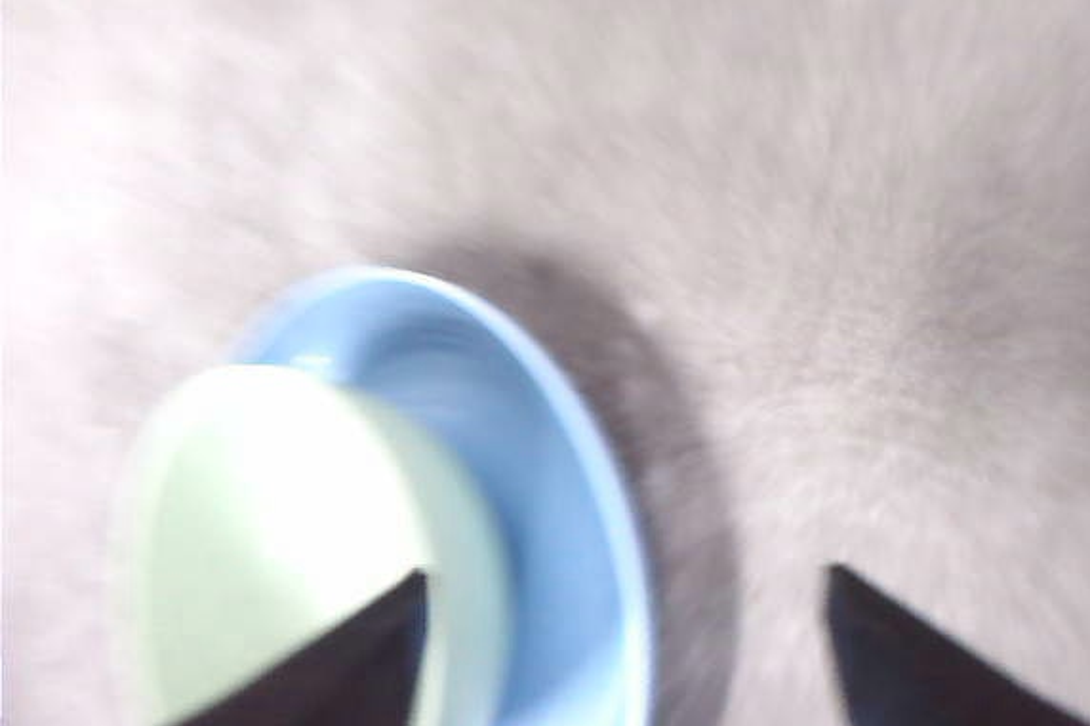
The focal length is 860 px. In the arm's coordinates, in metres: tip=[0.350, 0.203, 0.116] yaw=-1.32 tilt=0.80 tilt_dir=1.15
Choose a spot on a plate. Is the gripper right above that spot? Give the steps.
Plate: at (416, 342)
Going straight down, the gripper lands at: (874, 551)
Offset right in the image ≈ -0.138 m
Offset up in the image ≈ 0.056 m
Image right, in the arm's axes = (cos(yaw), sin(yaw)) = (cos(-1.32), sin(-1.32)) = (0.248, -0.969)
Image up, in the arm's axes = (-sin(yaw), cos(yaw)) = (0.969, 0.248)
Move = offset right × image right + offset up × image up = -0.138 × (0.248, -0.969) + 0.056 × (0.969, 0.248) = (0.020, 0.148) m
New position = tip + move = (0.350, 0.203) + (0.020, 0.148) = (0.370, 0.351) m
Length of the move = √(0.020² + 0.148²) = 0.149 m
Lined up (within 0.02 m)? 0.149 ≥ 0.02, so no
